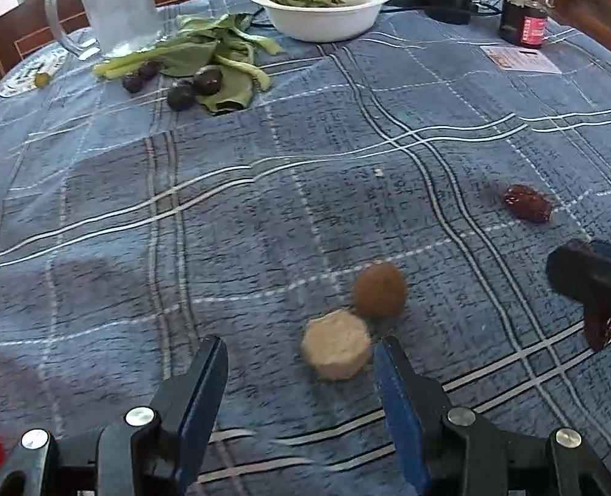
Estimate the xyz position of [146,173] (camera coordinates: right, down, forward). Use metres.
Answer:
(-0.105, -0.049, 0.229)

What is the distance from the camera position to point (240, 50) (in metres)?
0.327

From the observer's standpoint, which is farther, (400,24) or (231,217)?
(400,24)

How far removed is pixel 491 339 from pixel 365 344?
61 millimetres

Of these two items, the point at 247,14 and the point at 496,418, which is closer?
the point at 496,418

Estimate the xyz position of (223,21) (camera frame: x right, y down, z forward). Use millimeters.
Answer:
(-85, -237, 335)

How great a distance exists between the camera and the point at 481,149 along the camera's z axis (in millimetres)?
224

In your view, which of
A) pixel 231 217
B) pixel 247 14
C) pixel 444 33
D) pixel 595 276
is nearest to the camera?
pixel 595 276

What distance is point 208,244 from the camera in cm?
19.0

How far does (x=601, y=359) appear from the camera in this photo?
0.441ft

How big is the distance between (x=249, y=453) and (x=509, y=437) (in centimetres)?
9.7

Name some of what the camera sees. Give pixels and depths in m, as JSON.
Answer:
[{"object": "card", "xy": [518, 58], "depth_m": 0.317}, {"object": "pale cut fruit chunk", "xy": [336, 345], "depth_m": 0.140}, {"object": "cloth", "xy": [468, 150], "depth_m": 0.222}, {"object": "white bowl", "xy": [322, 11], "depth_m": 0.285}, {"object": "dark jar", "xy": [523, 18], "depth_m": 0.316}, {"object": "brown round fruit", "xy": [382, 289], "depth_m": 0.150}]

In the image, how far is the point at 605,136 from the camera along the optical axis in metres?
0.235

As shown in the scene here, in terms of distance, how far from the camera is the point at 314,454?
0.128 m

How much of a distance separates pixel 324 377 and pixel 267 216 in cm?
9.0

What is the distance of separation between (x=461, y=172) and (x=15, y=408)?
28.2cm

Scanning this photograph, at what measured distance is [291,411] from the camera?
0.139 metres

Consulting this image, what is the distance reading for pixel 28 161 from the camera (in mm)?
261
